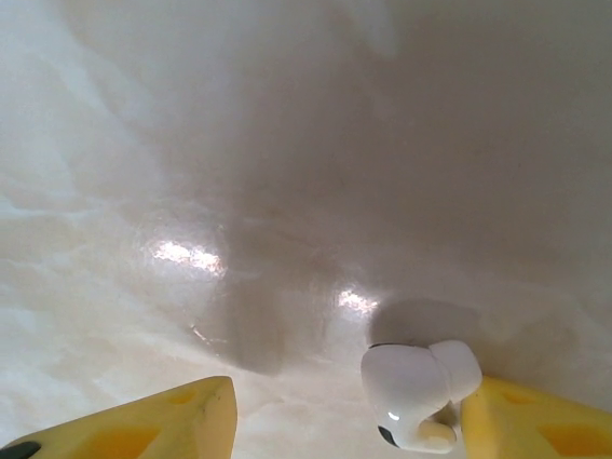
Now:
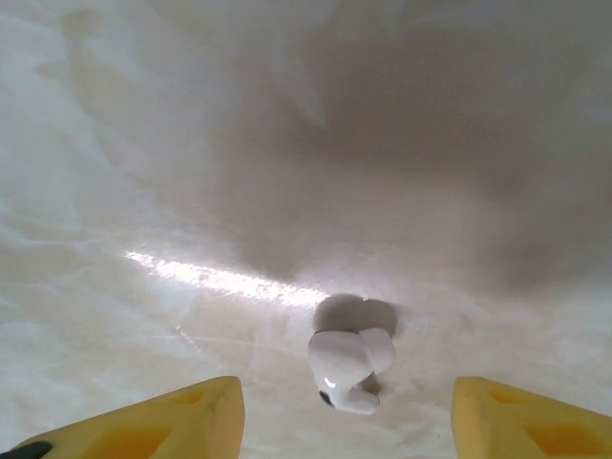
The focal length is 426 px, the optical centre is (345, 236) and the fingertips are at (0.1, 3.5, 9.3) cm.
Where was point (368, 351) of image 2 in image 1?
[443, 371]
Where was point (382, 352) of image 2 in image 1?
[462, 373]
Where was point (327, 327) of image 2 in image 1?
[388, 340]
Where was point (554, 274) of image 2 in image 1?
out of view
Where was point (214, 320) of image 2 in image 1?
[235, 318]
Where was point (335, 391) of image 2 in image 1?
[399, 426]
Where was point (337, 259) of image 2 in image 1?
[403, 247]
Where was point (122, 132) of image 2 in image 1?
[121, 65]
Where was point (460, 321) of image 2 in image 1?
[563, 334]
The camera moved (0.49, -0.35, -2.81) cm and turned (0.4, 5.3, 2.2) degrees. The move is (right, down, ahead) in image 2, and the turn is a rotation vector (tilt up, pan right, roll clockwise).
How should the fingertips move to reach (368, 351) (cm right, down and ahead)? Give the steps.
Same point in image 1: (443, 371)
Lens distortion: small
With the camera's turn undone = (443, 371) rotated by (-0.4, -5.3, -2.2) degrees = (407, 369)
Shift in x = 407 - 368 = 39 px
Pixels from centre = 407 - 345 = 62 px
Depth = (focal length · move right - pixels from centre · move ahead) / shift = (426 · 0.49 - 62 · (-2.81)) / 39 = (208.74 - (-174.22)) / 39 = 382.96 / 39 = 9.8 cm
Right of the camera = (x - centre x) · depth / focal length = (368 - 345) · 9.8 / 426 = 0.5 cm
Down from the camera = (y - centre y) · depth / focal length = (351 - 236) · 9.8 / 426 = 2.6 cm
From the fingertips = (right, down, depth) - fingertips = (0.5, 2.6, 9.8) - (0.1, 3.5, 9.3) = (0.4, -0.9, 0.5) cm
Would closing now pinch that exact spot? maybe
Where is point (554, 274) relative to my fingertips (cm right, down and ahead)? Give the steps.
Same point in image 1: out of view, so can't triangulate
Estimated depth ≈ 10.6 cm
Right of the camera = (x - centre x) · depth / focal length = (554 - 345) · 10.6 / 426 = 5.2 cm
Down from the camera = (y - centre y) · depth / focal length = (274 - 236) · 10.6 / 426 = 0.9 cm
From the fingertips = (right, down, depth) - fingertips = (5.2, 0.9, 10.6) - (0.1, 3.5, 9.3) = (5.1, -2.6, 1.3) cm
Would closing now pinch that exact spot? no
